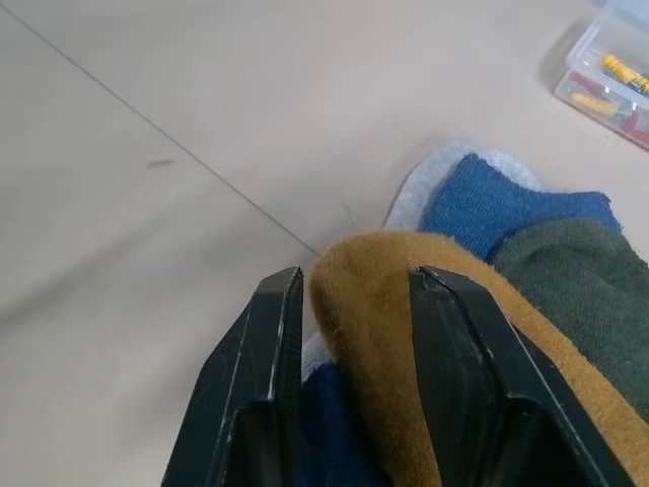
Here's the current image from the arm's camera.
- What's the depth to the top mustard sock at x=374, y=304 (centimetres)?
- The top mustard sock at x=374, y=304 sits about 10.1 cm away.
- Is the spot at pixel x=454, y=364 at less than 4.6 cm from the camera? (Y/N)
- N
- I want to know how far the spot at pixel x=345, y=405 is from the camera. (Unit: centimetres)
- The camera is 9.9 cm from the spot at pixel x=345, y=405.
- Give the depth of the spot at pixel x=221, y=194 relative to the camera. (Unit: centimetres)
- The spot at pixel x=221, y=194 sits about 18.6 cm away.
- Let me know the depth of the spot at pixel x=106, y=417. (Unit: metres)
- The depth is 0.126 m.
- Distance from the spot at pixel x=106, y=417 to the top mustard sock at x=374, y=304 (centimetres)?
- I get 9.4 cm.
